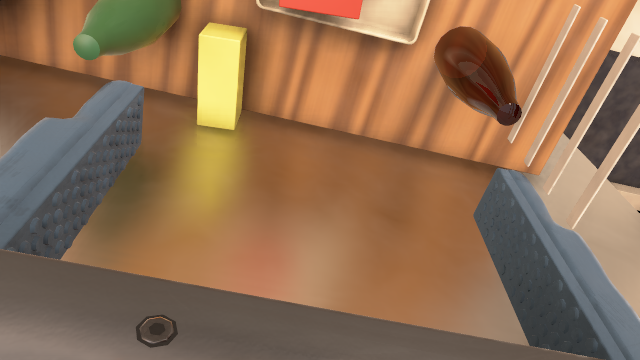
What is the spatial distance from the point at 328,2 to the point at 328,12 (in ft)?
0.04

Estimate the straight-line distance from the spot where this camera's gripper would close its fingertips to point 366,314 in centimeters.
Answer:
30.0

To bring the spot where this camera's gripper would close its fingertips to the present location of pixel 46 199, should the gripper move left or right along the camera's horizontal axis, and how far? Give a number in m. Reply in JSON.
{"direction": "left", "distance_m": 0.052}

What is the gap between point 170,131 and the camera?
60.5 cm

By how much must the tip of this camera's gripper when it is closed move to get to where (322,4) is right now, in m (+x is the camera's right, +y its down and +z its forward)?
(0.002, -0.184, 0.372)

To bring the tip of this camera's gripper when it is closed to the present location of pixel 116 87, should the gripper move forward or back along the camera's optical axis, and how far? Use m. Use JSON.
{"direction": "back", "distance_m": 0.019}

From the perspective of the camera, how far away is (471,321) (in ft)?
1.46

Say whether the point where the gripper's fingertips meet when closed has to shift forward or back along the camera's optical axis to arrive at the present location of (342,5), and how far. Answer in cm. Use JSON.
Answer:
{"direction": "forward", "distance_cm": 37.3}

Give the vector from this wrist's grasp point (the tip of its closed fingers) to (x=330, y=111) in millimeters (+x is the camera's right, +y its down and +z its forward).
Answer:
(15, -90, 530)

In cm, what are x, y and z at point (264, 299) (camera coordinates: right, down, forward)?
(-0.8, 1.6, 6.6)

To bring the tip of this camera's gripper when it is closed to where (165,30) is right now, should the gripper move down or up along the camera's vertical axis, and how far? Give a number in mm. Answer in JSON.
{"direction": "up", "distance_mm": 167}

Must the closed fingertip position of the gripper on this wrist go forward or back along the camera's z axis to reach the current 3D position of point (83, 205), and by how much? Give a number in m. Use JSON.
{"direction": "back", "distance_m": 0.042}

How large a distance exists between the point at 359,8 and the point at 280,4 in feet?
0.28

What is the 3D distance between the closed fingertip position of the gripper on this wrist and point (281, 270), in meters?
0.31

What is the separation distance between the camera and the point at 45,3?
60.9 cm

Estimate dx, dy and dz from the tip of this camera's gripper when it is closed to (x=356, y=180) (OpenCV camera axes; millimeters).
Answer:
(46, 8, 460)

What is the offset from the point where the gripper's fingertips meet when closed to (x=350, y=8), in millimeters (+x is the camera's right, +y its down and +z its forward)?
(33, -180, 374)

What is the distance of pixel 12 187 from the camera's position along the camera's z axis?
9.0cm

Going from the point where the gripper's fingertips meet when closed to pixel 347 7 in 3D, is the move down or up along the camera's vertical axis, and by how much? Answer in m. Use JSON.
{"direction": "up", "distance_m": 0.181}

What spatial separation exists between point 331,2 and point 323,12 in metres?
0.01
